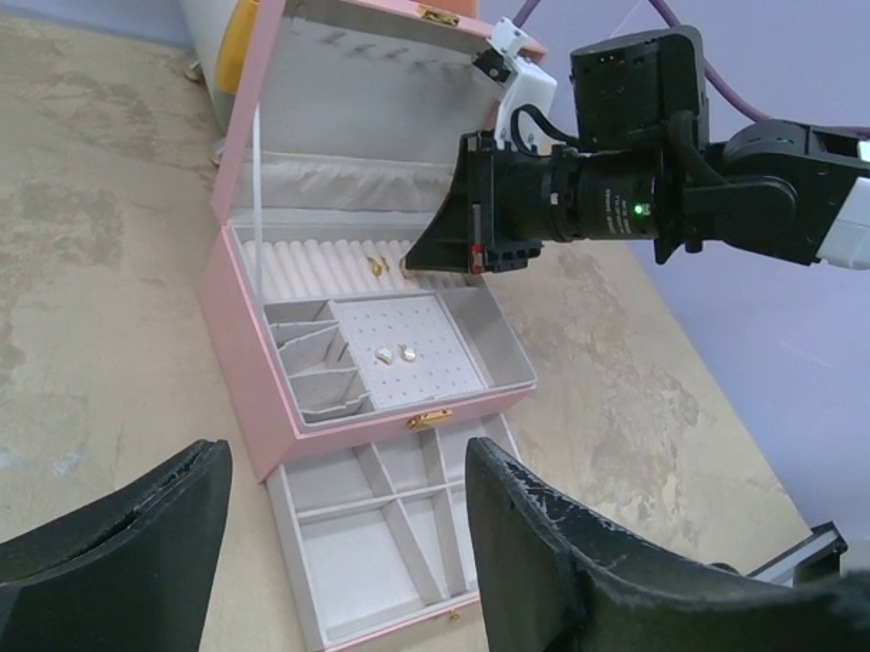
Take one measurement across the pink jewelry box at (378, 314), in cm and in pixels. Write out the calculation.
True size ≈ 24.3 cm
Edge pixels: (212, 336), (493, 300)
Size in the image = √((493 - 212)² + (336 - 300)²) = 283 px
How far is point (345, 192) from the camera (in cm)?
49.8
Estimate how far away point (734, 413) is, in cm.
79.4
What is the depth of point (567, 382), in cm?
66.5
